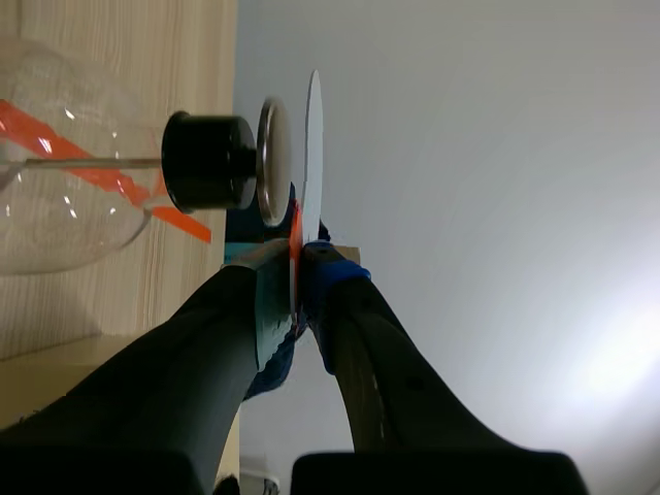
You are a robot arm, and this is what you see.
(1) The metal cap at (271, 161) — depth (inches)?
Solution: 6.0 in
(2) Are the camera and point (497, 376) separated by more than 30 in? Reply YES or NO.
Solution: YES
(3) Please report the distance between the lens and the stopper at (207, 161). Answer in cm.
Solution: 14.2 cm
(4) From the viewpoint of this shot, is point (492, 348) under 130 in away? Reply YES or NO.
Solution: YES
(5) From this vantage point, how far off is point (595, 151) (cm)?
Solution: 105.5 cm
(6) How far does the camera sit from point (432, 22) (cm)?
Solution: 91.8 cm
